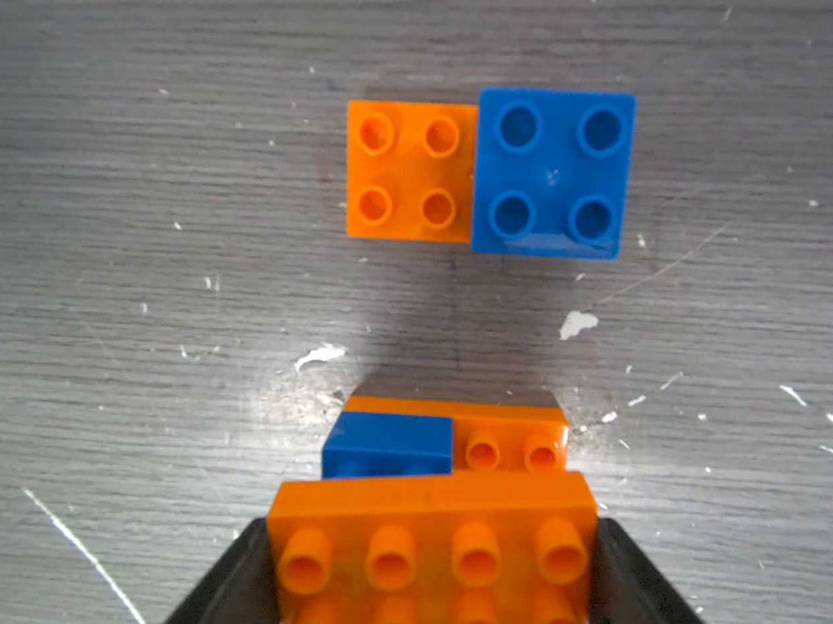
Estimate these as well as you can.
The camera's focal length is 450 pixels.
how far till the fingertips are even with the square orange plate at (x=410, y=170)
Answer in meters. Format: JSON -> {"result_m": 0.048}
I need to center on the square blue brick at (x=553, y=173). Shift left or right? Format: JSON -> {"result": "right"}
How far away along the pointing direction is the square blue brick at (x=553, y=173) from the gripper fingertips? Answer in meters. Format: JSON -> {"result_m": 0.028}
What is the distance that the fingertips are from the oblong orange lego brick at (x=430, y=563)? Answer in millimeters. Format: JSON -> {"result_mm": 13}
